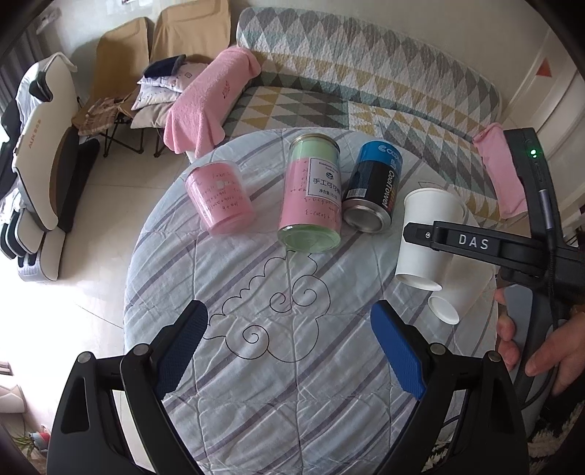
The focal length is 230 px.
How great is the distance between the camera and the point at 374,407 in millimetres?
193

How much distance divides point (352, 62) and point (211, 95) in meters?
0.722

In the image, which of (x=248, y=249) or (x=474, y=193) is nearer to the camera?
(x=248, y=249)

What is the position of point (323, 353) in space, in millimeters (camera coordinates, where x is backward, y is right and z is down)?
(-220, 39, 122)

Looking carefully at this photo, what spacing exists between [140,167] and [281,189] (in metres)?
1.373

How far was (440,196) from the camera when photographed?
0.183 metres

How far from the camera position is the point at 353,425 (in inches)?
7.24

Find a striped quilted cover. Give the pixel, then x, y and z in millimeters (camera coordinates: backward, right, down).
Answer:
(256, 365), at (-210, -32, 132)

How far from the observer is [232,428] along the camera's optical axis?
177 millimetres

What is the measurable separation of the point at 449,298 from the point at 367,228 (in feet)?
0.442

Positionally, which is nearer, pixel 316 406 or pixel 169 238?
pixel 316 406

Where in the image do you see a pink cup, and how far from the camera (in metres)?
(221, 199), 0.225 metres

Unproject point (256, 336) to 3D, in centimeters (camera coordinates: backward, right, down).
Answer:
(-22.3, -3.3, 10.2)

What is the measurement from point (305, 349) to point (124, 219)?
4.289 feet

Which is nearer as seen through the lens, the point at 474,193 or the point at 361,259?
the point at 361,259

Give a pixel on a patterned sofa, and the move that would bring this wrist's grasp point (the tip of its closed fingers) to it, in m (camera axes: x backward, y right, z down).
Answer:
[347, 73], offset (-0.750, 0.308, -0.880)

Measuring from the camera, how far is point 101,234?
1.013m

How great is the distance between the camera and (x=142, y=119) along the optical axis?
34.23 inches

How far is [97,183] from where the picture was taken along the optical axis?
114.0cm

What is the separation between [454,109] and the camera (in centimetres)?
86.3
